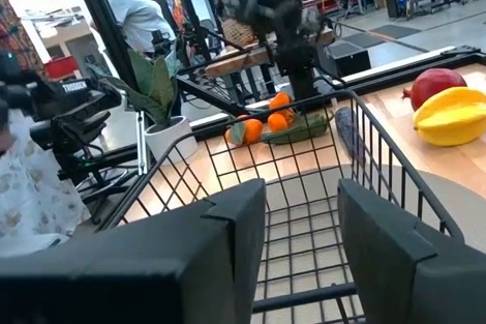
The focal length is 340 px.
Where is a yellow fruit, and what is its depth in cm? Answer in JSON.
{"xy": [454, 115], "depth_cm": 42.9}
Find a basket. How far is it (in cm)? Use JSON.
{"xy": [298, 277], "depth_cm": 32.3}
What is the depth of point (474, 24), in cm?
308.1
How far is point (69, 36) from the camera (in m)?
3.466
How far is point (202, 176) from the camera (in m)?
0.614
